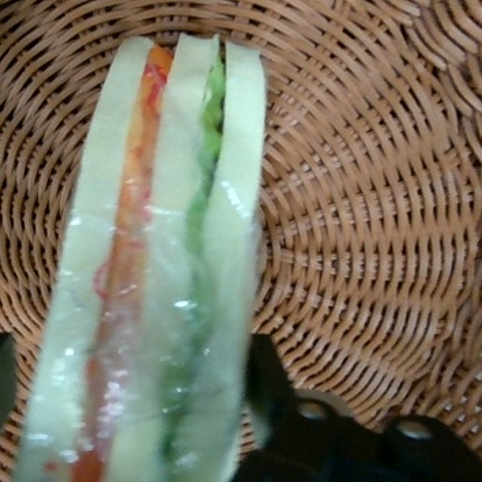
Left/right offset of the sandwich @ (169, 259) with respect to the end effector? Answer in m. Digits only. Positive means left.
-0.011
